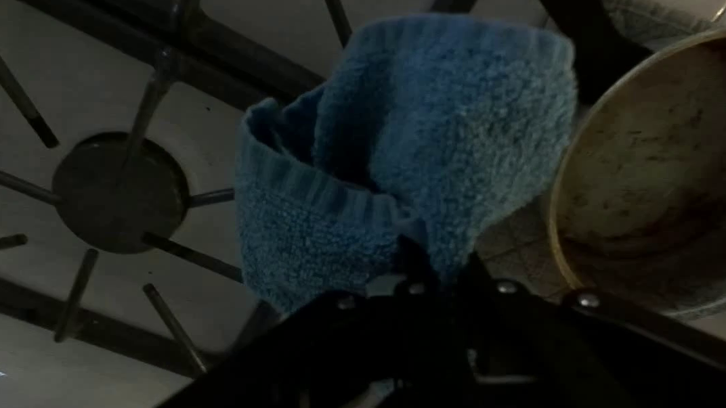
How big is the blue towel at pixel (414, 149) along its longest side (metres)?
0.102
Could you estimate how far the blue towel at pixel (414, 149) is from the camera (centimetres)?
13.6
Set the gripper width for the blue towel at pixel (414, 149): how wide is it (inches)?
2.5
